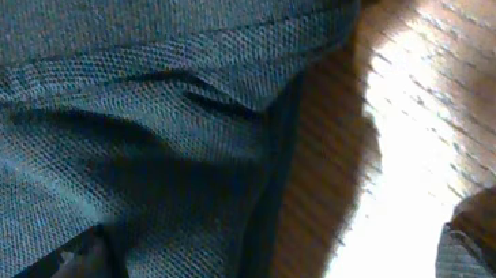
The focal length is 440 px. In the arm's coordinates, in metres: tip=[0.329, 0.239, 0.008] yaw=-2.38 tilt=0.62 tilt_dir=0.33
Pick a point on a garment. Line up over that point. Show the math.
Garment: pixel (97, 0)
Where the gripper would land: (318, 223)
Error right in the image ≈ -0.025 m
Error up in the image ≈ 0.054 m
Image right, in the arm's axes = (cos(yaw), sin(yaw)) = (cos(-2.38), sin(-2.38)) = (-0.724, -0.690)
Image up, in the arm's axes = (-sin(yaw), cos(yaw)) = (0.690, -0.724)
Move = error right × image right + error up × image up = -0.025 × (-0.724, -0.690) + 0.054 × (0.690, -0.724) = (0.055, -0.022) m
New position = tip + move = (0.329, 0.239) + (0.055, -0.022) = (0.384, 0.217) m
Distance to move = √(0.055² + (-0.022)²) = 0.059 m
Lined up before moving (within 0.02 m)? 0.059 ≥ 0.02, so no
